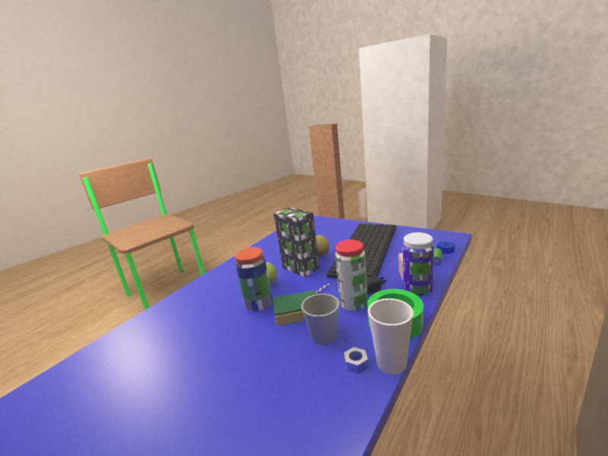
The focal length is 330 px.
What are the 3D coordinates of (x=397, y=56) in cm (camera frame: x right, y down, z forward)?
(60.4, -110.3, 215.4)

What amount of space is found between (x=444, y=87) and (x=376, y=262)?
6.703ft

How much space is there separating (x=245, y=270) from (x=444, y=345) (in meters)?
1.159

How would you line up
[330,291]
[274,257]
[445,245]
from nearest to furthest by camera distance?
[330,291]
[445,245]
[274,257]

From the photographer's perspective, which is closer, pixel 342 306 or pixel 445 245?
pixel 342 306

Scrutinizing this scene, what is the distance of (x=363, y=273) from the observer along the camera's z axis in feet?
2.375

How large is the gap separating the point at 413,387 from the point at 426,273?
2.605 feet

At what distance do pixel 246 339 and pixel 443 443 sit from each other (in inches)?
33.50

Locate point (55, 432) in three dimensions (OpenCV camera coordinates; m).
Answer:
(-0.410, 0.337, 0.553)

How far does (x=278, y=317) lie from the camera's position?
2.392ft

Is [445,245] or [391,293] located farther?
[445,245]

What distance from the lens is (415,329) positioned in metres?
0.649

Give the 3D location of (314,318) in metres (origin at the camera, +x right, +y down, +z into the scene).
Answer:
(0.019, 0.170, 0.631)

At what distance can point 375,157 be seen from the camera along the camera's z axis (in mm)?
2499

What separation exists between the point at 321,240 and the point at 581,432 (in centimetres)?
98.2

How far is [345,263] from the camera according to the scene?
70.5 cm

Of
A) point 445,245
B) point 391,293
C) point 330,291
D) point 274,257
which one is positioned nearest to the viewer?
point 391,293

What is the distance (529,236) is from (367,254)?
1.975m

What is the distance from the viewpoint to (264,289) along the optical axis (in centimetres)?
77.9

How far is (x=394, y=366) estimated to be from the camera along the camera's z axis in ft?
1.868

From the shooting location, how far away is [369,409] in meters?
0.522

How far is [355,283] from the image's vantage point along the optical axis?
72.0cm

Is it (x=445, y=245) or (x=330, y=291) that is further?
(x=445, y=245)
